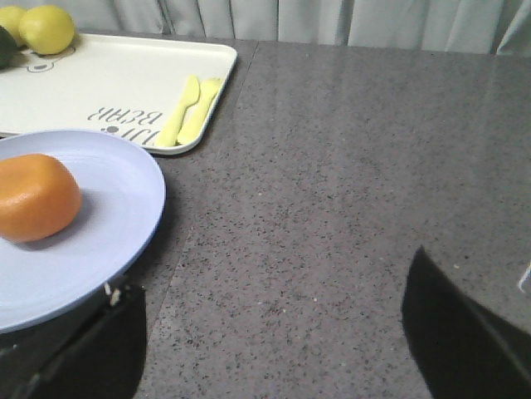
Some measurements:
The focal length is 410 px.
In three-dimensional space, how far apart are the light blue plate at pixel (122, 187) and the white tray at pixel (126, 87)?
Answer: 0.20 metres.
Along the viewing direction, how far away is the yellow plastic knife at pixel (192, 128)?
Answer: 0.47 metres.
